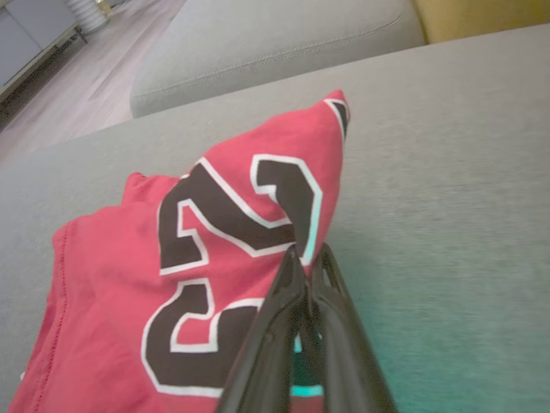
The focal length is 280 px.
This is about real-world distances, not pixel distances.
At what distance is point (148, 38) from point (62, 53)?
1.295 metres

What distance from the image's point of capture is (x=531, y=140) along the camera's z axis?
0.529 ft

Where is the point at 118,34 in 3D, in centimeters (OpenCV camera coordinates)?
(-125.9, -139.4, 249.3)

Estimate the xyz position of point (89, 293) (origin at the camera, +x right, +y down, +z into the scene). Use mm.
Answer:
(-103, 48, 163)

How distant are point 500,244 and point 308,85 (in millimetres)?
236

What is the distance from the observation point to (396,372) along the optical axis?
0.116 meters

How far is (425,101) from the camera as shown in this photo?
0.214 metres

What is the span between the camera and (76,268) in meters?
0.175

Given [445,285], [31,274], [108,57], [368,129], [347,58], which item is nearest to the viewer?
[445,285]

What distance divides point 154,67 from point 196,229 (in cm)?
57.6

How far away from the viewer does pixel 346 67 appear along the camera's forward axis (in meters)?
0.304

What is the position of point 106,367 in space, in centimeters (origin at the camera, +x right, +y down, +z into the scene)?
(-8.0, 7.7, 13.5)

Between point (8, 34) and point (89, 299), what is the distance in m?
2.859

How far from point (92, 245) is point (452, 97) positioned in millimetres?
265

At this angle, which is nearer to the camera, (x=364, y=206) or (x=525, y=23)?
(x=364, y=206)

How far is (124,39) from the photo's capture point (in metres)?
2.328

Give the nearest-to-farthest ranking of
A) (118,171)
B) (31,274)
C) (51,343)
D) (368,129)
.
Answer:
(51,343), (368,129), (31,274), (118,171)

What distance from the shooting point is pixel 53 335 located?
0.165m

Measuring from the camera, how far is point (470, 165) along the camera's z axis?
164 millimetres

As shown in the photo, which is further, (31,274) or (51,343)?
(31,274)

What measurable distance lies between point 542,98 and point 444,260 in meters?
0.150

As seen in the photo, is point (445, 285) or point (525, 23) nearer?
point (445, 285)

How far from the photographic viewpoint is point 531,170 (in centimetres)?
14.9
